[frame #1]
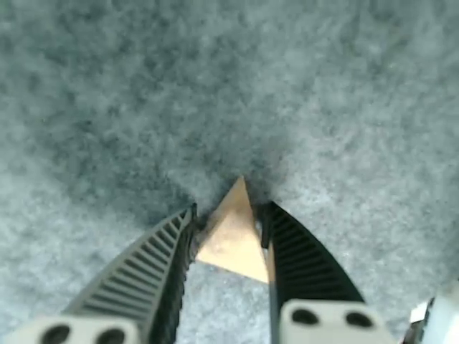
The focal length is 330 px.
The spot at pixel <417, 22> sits 10 cm from the camera.
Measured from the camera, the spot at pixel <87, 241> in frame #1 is 11 cm away.
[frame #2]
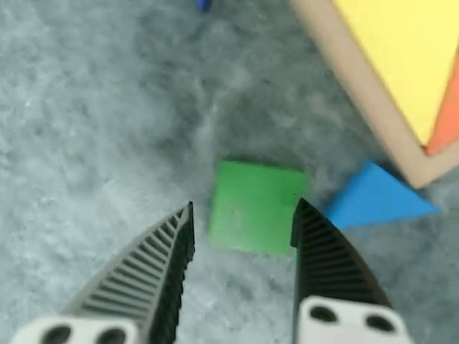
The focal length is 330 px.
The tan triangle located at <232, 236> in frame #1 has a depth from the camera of 12 cm.
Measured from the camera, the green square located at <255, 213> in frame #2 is 13 cm away.
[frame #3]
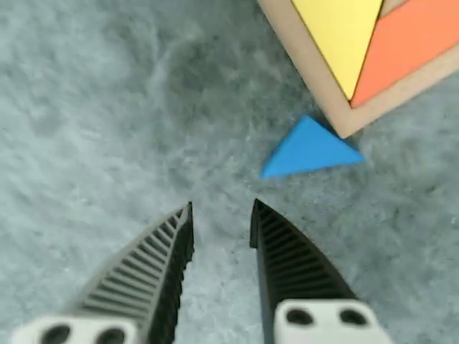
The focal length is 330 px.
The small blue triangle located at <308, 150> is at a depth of 14 cm.
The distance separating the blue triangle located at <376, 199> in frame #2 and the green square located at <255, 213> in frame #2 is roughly 5 cm.
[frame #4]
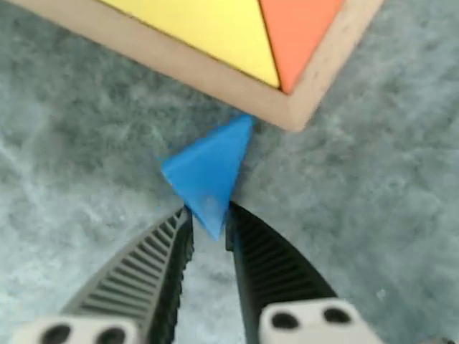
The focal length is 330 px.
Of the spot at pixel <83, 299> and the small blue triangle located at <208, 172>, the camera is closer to the spot at pixel <83, 299>.
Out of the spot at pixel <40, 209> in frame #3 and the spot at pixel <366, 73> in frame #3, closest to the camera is the spot at pixel <366, 73> in frame #3.
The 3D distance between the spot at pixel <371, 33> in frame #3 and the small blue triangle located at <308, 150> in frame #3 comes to 5 cm.
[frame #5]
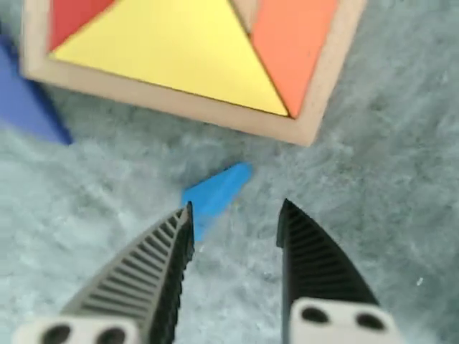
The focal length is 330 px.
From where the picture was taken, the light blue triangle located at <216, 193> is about 15 cm away.
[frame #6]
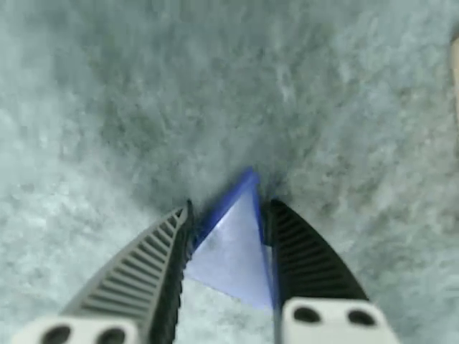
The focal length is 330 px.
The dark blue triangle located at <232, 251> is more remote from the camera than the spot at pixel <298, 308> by 5 cm.
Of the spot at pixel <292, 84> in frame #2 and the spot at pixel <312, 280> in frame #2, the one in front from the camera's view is the spot at pixel <312, 280> in frame #2.
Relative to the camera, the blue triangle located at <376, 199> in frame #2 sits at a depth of 12 cm.
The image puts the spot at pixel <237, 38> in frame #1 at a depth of 9 cm.
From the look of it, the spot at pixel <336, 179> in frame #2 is 13 cm from the camera.
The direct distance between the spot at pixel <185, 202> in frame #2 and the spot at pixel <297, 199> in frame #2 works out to 5 cm.
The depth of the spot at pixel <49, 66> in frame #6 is 9 cm.
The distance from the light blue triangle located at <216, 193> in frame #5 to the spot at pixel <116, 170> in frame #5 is 5 cm.
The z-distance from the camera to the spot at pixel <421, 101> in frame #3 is 14 cm.
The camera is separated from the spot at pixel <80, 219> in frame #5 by 16 cm.
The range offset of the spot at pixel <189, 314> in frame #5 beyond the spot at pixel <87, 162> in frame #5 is 3 cm.
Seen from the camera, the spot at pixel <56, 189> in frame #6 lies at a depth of 11 cm.
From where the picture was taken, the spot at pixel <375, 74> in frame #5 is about 13 cm away.
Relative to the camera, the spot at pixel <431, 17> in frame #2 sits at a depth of 11 cm.
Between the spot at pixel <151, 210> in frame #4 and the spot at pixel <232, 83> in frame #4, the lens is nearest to the spot at pixel <232, 83> in frame #4.
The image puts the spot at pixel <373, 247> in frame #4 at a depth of 13 cm.
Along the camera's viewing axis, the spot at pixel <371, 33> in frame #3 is 13 cm out.
